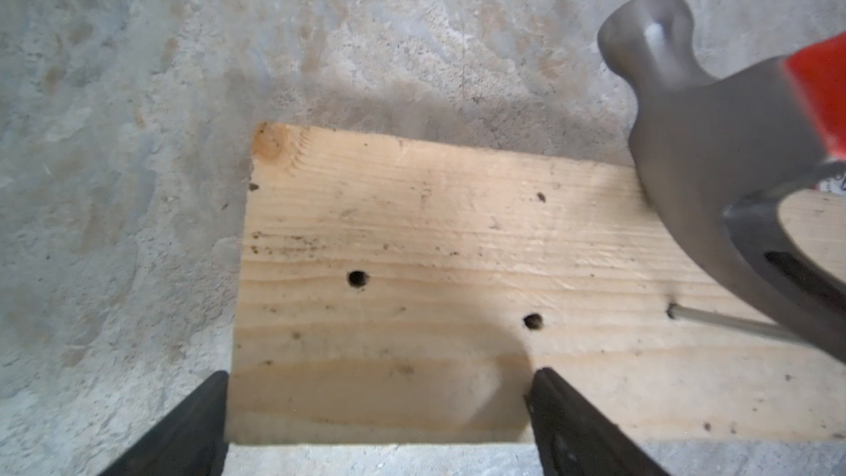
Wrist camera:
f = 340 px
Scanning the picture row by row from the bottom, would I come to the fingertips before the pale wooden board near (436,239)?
yes

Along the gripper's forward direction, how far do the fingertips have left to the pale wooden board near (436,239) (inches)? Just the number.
0.6

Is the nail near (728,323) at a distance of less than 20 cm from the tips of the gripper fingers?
yes

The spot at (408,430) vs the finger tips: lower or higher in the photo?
lower

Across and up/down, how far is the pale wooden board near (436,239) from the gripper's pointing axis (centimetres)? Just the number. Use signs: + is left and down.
-1.5, -3.3

